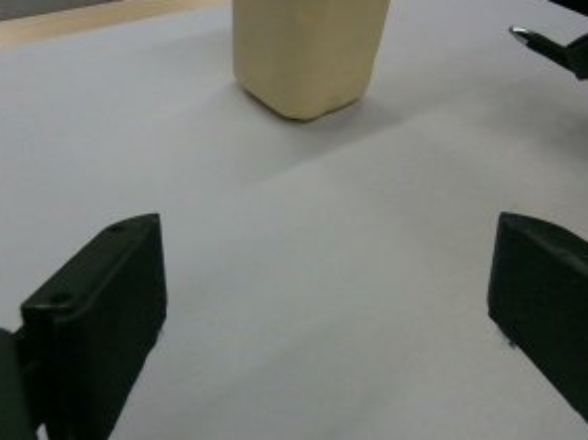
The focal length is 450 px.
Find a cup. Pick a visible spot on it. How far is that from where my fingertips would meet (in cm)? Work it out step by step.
Where the fingertips would meet: at (331, 237), depth ≈ 11.4 cm
Cup: at (310, 30), depth ≈ 26.4 cm
Ahead = object depth - fingertip depth = 26.4 - 11.4 = 15.0 cm
Right of the fingertips ≈ 0.1 cm
Down from the fingertips ≈ -11.2 cm
Straight-line distance = √(ahead² + right² + down²) = √(15.0² + 0.1² + (-11.2)²) = 18.7 cm
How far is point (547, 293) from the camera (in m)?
0.082
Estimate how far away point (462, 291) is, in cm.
23.3
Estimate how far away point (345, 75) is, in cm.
30.6
